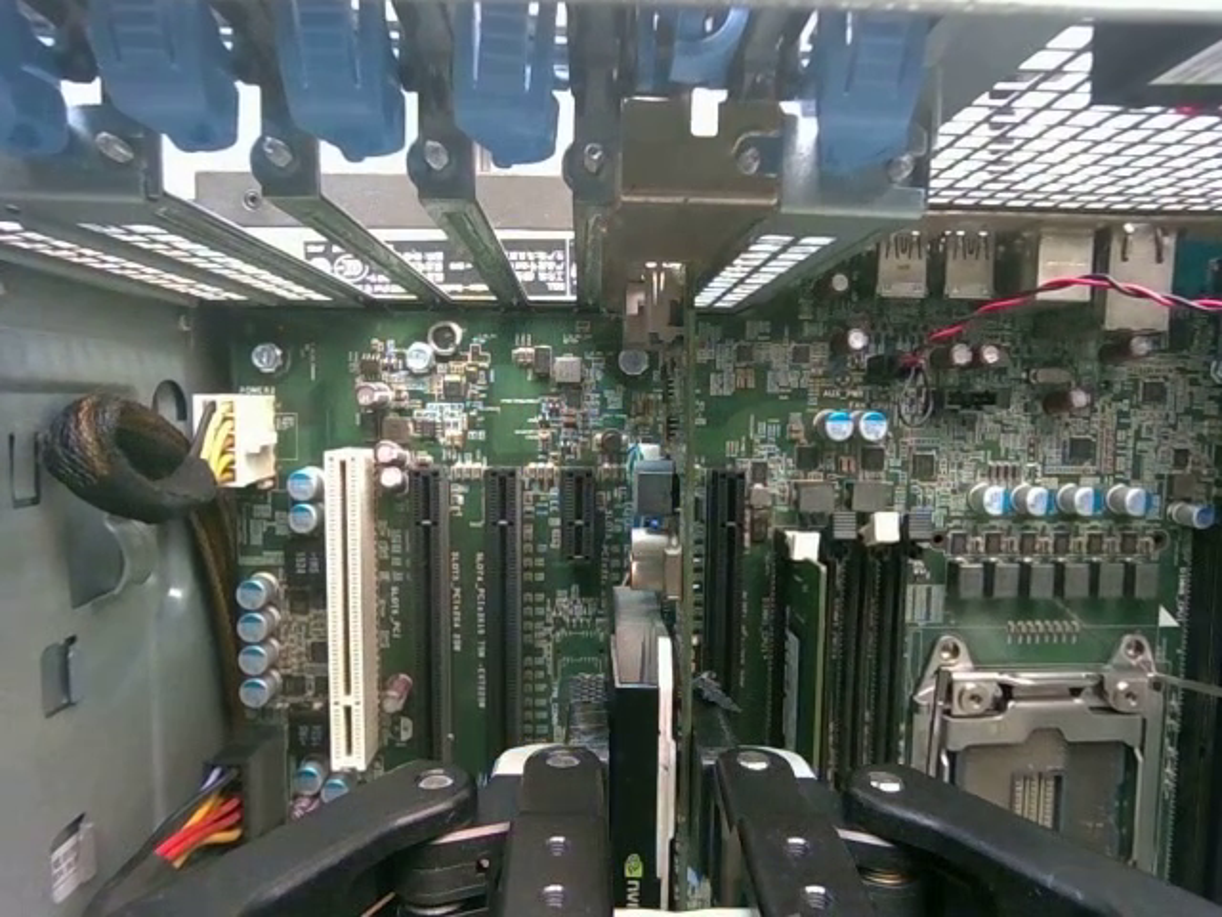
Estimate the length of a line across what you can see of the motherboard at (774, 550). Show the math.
Real span ≈ 27.3 cm
Edge pixels: (241, 516), (1188, 578)
Span in pixels = √((1188 − 241)² + (578 − 516)²) = 949 px
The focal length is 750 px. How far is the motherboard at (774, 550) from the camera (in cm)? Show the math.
Distance from the camera = focal length × real span ÷ span in pixels = 750 × 27.3 ÷ 949 = 21.6 cm
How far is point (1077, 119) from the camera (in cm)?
11.8
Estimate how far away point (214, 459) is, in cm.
17.6
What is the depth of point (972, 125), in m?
0.12
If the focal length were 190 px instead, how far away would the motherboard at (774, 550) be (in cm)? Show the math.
Distance from the camera = focal length × real span ÷ span in pixels = 190 × 27.3 ÷ 949 = 5.5 cm
